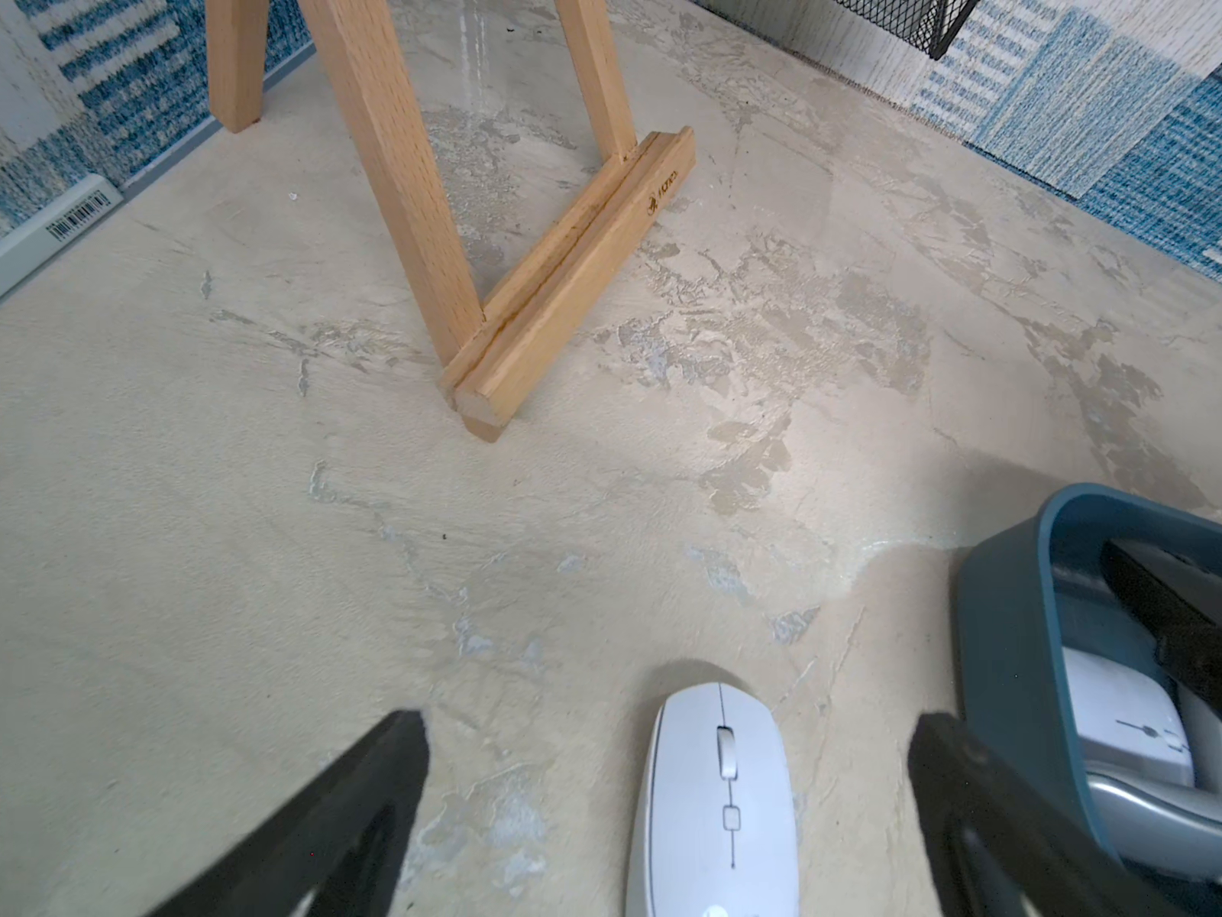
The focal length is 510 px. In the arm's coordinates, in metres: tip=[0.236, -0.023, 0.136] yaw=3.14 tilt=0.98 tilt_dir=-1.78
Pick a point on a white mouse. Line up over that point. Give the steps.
White mouse: pixel (711, 864)
Where the gripper would land: (583, 733)
Gap right in the picture ≈ 0.040 m
Gap up in the picture ≈ -0.036 m
Picture right, in the arm's axes = (cos(yaw), sin(yaw)) = (cos(3.14), sin(3.14)) = (-1.000, 0.002)
Picture up, in the arm's axes = (-sin(yaw), cos(yaw)) = (-0.002, -1.000)
Move = gap right · picture right + gap up · picture up = 0.040 · (-1.000, 0.002) + (-0.036) · (-0.002, -1.000) = (-0.040, 0.036) m
Goal = tip + move = (0.236, -0.023) + (-0.040, 0.036) = (0.196, 0.013) m
Length of the move = √((-0.040)² + 0.036²) = 0.054 m
Lined up before the move (within 0.02 m)? 0.054 ≥ 0.02, so no
